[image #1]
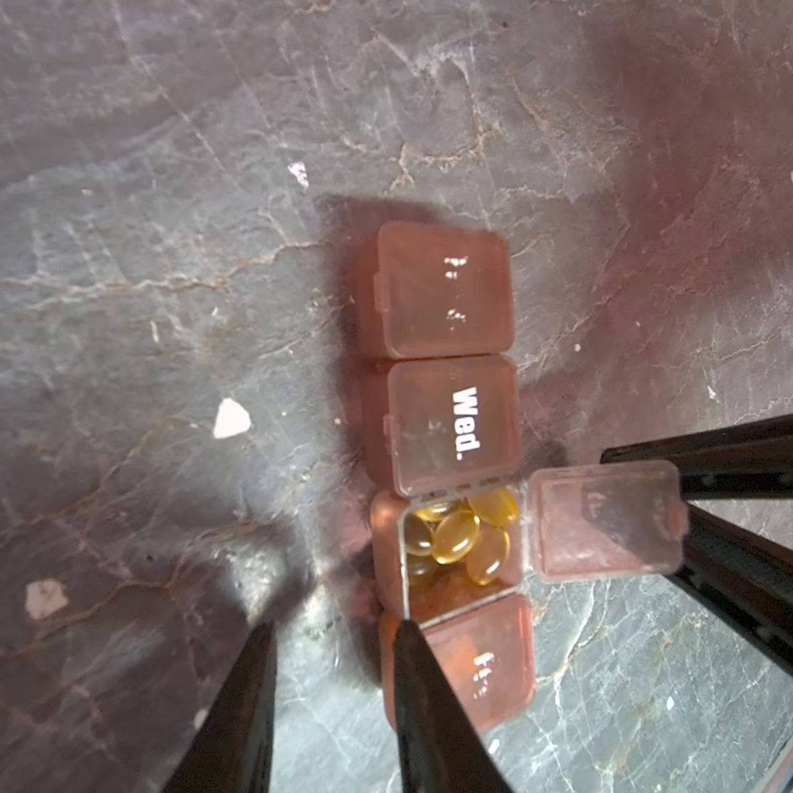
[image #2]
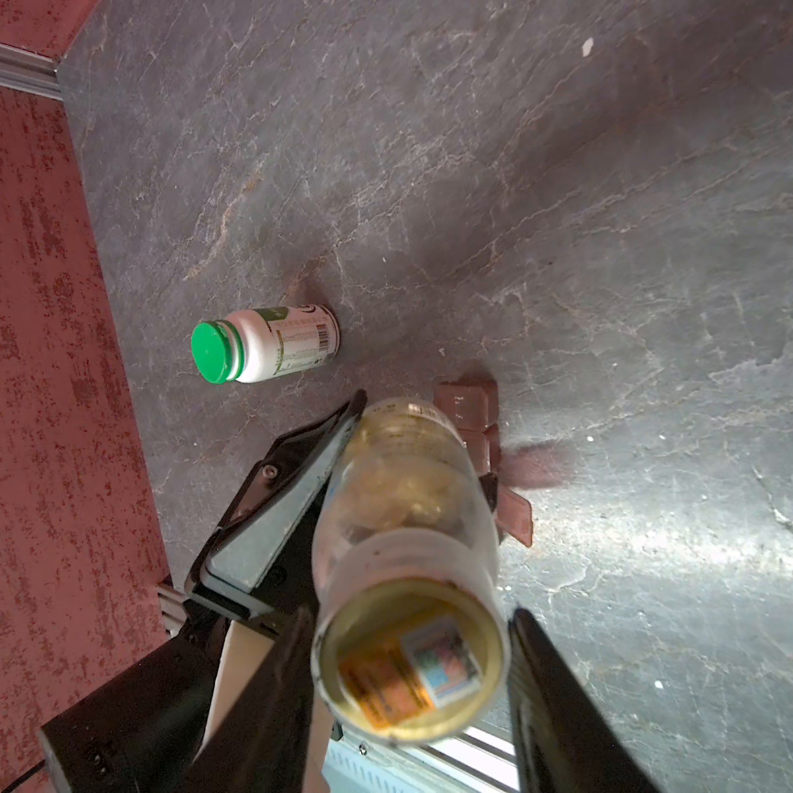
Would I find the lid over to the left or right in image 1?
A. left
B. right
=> B.
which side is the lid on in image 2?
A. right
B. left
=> B.
